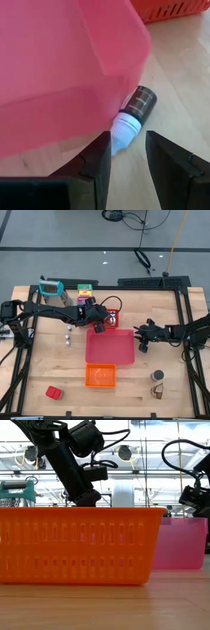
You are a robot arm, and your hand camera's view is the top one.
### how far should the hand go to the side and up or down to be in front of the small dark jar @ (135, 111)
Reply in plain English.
0.6 cm to the right and 0.9 cm up in the end effector's frame.

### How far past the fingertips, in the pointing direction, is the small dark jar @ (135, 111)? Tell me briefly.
Something like 1.8 cm.

